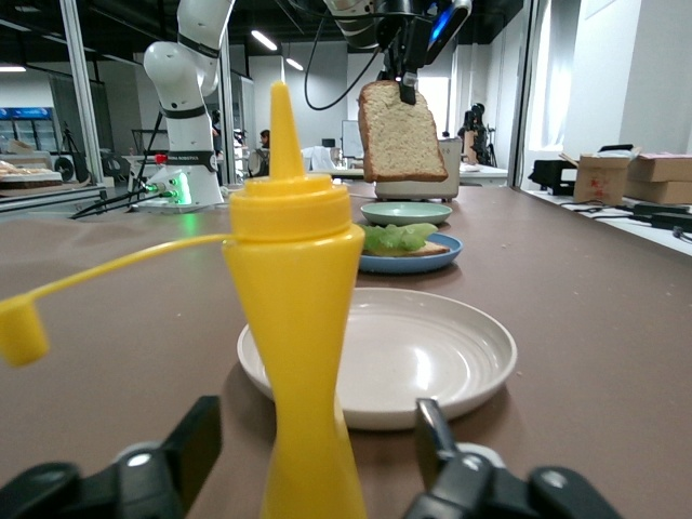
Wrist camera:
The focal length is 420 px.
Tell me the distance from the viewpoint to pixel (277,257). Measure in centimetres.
10.1 centimetres.
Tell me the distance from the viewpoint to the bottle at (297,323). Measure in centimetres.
10.7 centimetres.
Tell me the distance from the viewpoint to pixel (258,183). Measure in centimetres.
10.3 centimetres.
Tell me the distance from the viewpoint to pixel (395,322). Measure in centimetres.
37.3 centimetres.
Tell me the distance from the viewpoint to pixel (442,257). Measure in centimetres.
53.4 centimetres.
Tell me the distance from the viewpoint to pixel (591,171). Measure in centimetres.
132.6 centimetres.
